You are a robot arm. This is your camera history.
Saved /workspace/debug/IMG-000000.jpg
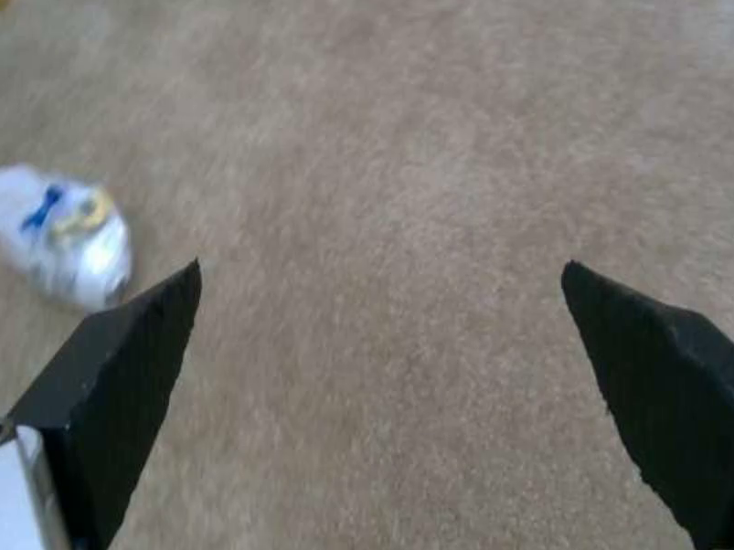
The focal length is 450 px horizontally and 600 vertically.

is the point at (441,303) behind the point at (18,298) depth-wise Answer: Nope.
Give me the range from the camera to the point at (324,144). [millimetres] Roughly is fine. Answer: 440 mm.
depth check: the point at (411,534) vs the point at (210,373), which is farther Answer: The point at (210,373).
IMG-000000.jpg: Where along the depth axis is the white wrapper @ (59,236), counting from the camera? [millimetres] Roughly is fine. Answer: 360 mm.
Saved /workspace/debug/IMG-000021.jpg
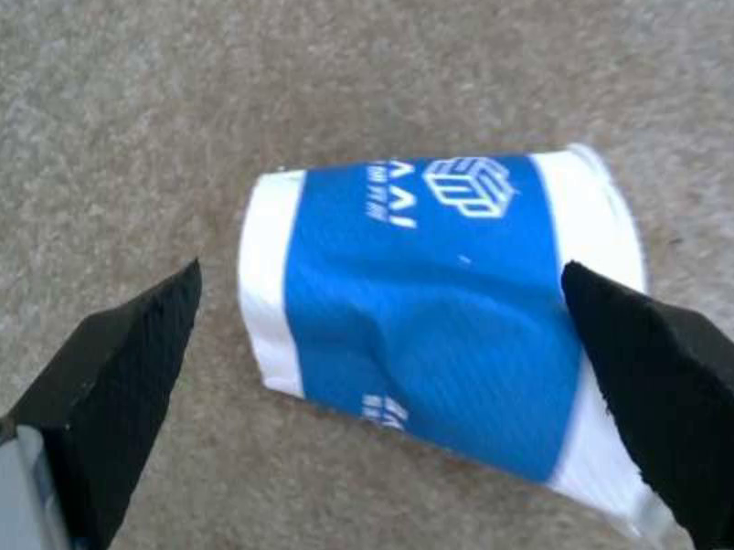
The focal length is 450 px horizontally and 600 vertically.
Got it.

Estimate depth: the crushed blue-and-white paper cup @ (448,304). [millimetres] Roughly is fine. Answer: 139 mm.
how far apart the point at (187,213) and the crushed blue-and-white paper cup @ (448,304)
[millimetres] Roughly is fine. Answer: 134 mm.
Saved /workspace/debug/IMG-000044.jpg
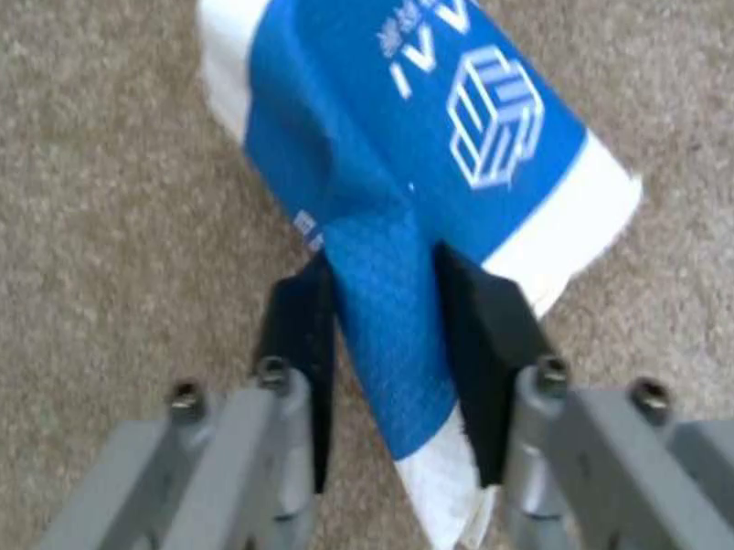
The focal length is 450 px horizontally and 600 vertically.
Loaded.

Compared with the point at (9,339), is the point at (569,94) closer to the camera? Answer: Nope.
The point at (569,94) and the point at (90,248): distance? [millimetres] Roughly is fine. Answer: 196 mm.
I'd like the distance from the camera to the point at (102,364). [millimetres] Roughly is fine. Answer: 161 mm.
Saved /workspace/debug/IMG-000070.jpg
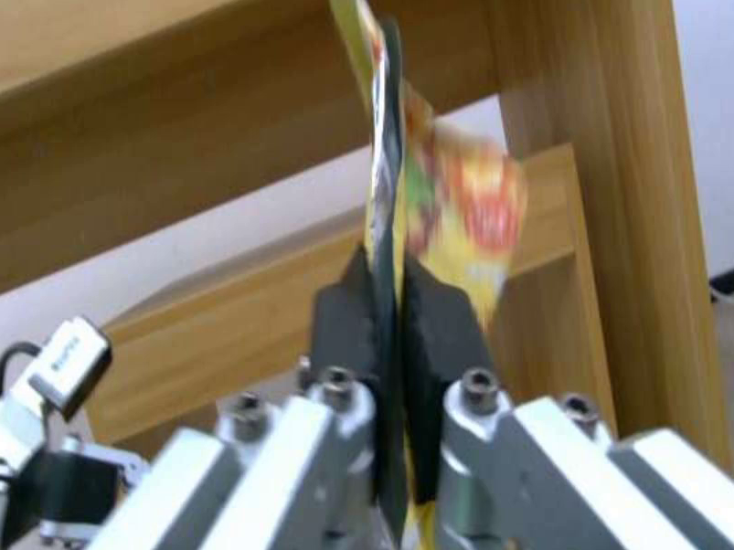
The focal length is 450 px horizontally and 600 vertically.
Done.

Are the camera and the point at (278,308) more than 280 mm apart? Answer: Yep.
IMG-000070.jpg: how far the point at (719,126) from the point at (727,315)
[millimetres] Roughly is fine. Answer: 385 mm.
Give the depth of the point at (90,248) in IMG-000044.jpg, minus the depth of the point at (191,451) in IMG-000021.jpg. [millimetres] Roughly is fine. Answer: -27 mm.
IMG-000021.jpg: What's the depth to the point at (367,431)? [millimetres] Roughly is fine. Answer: 194 mm.
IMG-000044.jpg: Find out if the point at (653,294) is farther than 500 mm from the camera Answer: Nope.
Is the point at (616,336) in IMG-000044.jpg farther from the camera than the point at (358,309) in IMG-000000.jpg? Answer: Nope.
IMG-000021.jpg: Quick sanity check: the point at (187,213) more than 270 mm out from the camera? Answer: Nope.
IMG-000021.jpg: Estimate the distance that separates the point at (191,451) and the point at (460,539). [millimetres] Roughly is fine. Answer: 119 mm.
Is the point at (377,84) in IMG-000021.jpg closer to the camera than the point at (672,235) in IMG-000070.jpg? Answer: Yep.
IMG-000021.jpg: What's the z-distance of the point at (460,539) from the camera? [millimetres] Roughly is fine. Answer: 187 mm.
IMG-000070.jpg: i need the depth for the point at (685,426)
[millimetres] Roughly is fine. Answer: 567 mm.
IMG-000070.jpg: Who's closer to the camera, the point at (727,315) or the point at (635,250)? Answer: The point at (635,250).
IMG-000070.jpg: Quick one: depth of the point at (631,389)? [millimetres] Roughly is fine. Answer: 649 mm.
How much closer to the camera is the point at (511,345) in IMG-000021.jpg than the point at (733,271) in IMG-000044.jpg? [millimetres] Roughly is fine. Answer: 52 mm.
